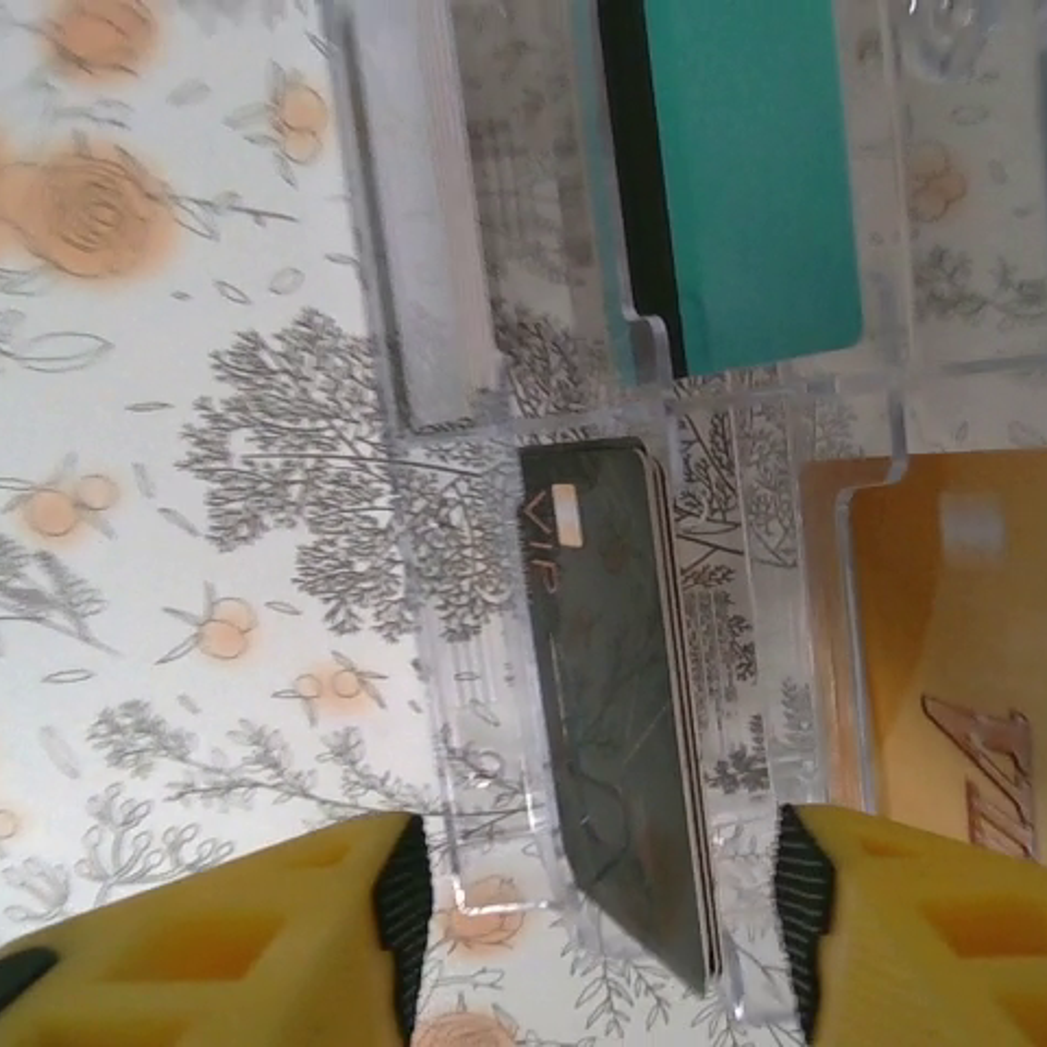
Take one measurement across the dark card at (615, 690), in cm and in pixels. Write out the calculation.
Physical span: about 8.9 cm
Opposite edges: (584, 441), (648, 952)
Apparent span = sqrt((648 - 584)^2 + (952 - 441)^2) = 515 px
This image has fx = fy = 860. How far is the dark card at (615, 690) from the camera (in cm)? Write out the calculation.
Depth = focal length * physical span / apparent span = 860 * 8.9 / 515 = 14.9 cm
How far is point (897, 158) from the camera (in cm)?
19.4
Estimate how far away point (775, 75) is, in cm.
11.7
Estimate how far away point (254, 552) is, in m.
0.197
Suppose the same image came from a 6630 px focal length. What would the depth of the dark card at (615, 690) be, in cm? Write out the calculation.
Depth = focal length * physical span / apparent span = 6630 * 8.9 / 515 = 114.6 cm
